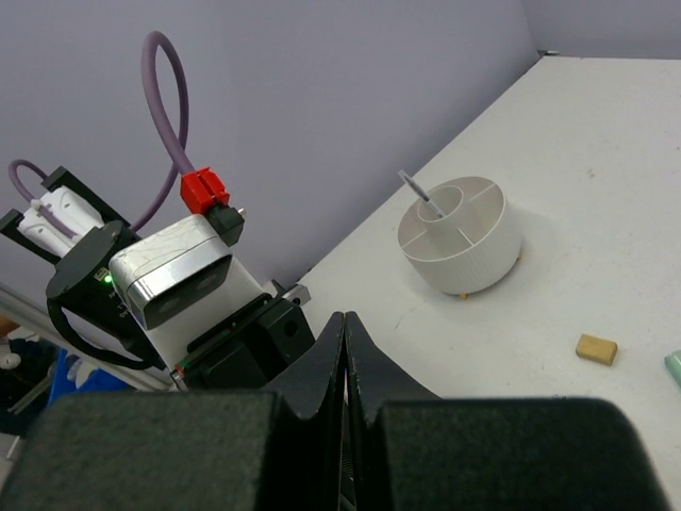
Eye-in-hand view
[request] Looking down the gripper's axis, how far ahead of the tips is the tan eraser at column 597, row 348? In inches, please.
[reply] 5 inches
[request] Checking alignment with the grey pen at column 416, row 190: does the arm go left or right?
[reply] right
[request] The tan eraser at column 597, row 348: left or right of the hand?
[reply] right
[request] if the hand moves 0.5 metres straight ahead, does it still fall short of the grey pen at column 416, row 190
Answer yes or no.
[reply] no
